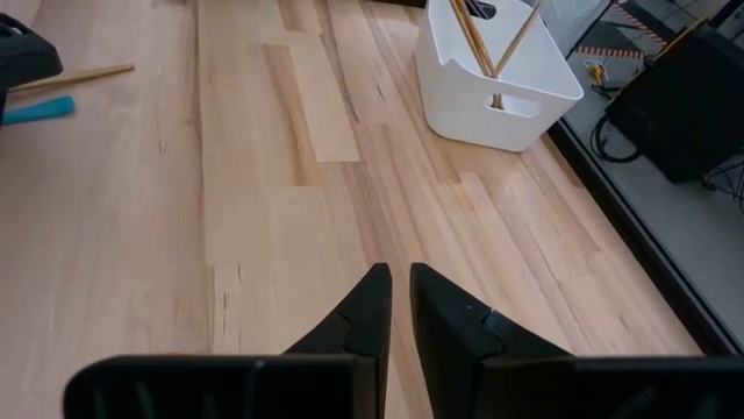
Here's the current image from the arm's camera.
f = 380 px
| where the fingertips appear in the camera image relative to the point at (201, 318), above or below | above |
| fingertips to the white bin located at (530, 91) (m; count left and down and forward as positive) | [-0.137, -0.038, 0.265] |
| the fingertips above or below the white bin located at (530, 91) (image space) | below |
